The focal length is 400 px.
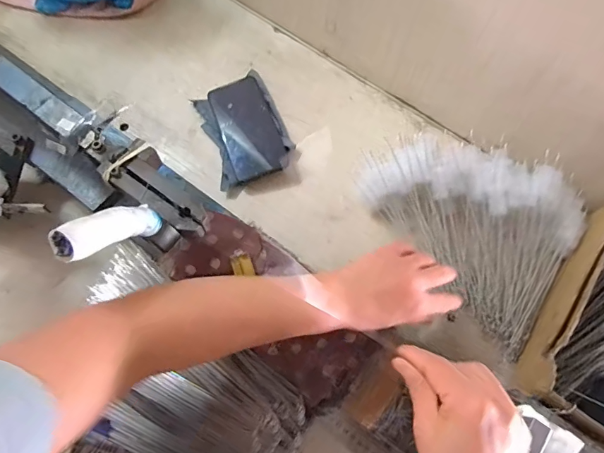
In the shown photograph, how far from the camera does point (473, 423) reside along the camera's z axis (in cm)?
26.0

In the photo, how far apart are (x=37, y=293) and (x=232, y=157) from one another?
0.999 ft

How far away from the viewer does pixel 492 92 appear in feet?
1.70

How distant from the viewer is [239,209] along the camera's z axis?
0.56 metres

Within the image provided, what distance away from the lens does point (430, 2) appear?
49.1 centimetres

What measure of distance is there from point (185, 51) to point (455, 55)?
409mm

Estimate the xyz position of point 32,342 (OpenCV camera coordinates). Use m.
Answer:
(-0.172, 0.074, 0.258)

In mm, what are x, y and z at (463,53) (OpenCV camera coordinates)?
(206, -220, 513)

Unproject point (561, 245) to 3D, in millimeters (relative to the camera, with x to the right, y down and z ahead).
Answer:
(330, 25, 513)

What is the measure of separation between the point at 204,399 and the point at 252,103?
39.5 centimetres

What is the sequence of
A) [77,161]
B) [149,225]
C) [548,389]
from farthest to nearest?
[77,161] > [548,389] > [149,225]

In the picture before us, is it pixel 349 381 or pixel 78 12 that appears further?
pixel 78 12

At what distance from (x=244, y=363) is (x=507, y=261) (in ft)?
1.16

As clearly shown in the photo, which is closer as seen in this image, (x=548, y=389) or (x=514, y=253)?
(x=548, y=389)

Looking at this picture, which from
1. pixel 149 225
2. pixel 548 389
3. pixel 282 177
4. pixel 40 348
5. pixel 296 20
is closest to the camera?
pixel 40 348

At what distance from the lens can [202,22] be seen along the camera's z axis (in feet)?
2.17

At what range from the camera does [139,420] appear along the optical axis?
43.5cm

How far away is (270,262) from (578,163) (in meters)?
0.41

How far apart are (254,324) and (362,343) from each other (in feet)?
0.48

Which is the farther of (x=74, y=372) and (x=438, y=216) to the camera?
(x=438, y=216)

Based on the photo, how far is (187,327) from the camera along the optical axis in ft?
1.01

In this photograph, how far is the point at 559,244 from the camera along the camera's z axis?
1.684ft

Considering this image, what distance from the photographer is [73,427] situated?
25.8 cm
